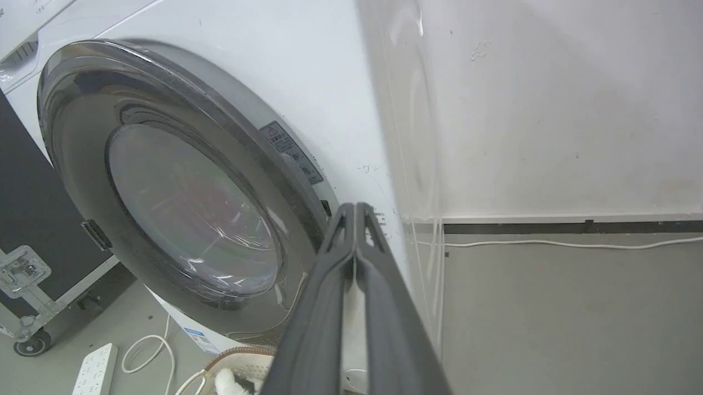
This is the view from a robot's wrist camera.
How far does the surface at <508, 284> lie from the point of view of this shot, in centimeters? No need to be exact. 72cm
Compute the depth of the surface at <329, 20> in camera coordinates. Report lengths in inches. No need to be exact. 8in
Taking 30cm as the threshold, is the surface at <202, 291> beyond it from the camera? Yep
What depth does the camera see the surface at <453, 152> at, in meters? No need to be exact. 0.76m
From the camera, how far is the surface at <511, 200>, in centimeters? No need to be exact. 79cm
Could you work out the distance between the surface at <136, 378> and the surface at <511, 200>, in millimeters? 1187mm
